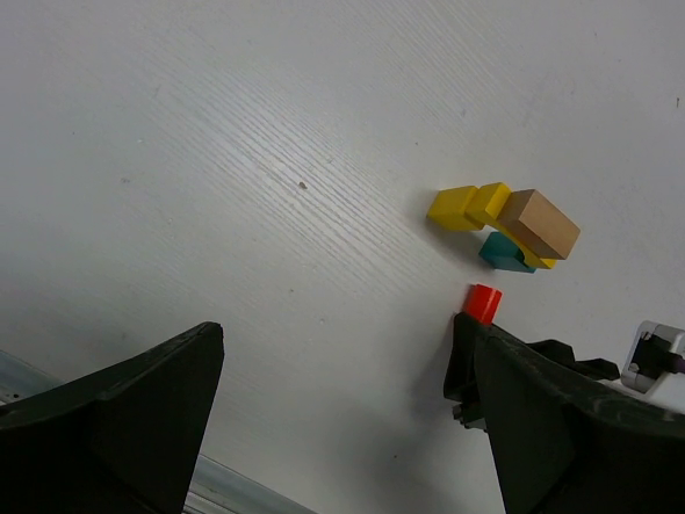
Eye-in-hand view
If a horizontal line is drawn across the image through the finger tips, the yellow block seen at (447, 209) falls above it.
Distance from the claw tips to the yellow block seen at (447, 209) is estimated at 23.1cm.
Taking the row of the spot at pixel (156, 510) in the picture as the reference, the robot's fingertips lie above it.
